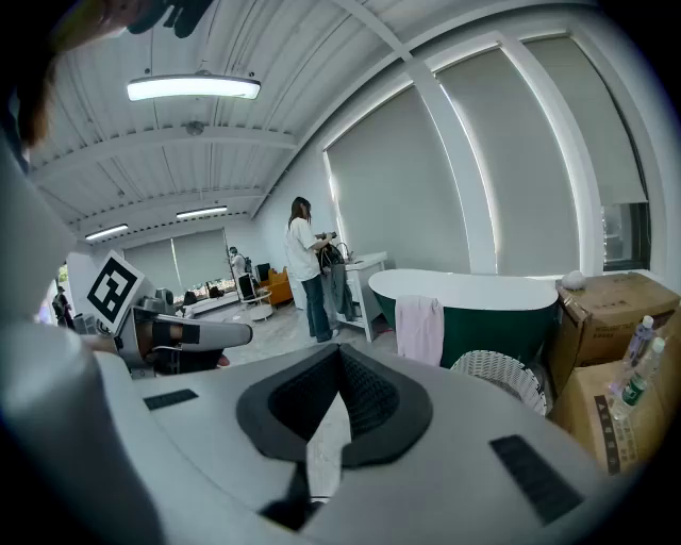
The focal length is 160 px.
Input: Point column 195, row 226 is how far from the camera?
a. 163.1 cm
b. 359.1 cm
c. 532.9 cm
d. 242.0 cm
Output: b
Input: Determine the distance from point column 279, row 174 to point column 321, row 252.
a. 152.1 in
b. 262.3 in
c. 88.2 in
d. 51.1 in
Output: c
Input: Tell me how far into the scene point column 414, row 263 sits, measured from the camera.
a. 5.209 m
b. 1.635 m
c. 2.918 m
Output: b
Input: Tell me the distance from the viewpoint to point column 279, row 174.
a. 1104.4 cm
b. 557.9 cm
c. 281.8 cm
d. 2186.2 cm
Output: c
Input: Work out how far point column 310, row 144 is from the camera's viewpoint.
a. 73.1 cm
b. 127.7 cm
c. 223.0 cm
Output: c
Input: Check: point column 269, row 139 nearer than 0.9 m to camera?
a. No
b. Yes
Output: a
